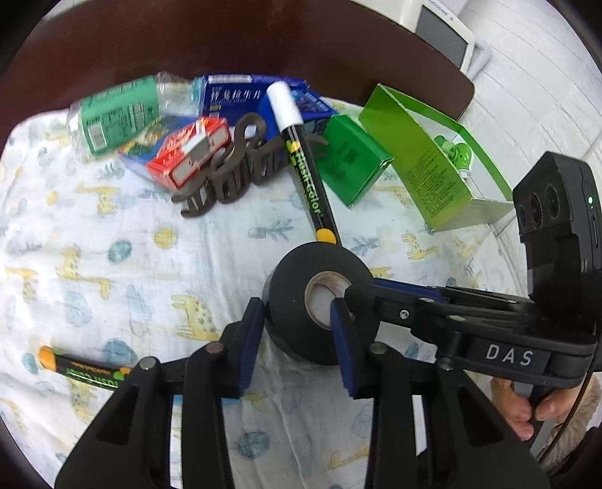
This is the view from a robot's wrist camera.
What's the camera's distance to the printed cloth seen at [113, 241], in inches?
5 inches

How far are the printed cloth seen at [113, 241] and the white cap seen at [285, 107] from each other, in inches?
6 inches

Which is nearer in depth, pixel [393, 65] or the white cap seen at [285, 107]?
The white cap seen at [285, 107]

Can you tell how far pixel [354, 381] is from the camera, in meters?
0.07 meters

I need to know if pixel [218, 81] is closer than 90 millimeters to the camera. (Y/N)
N

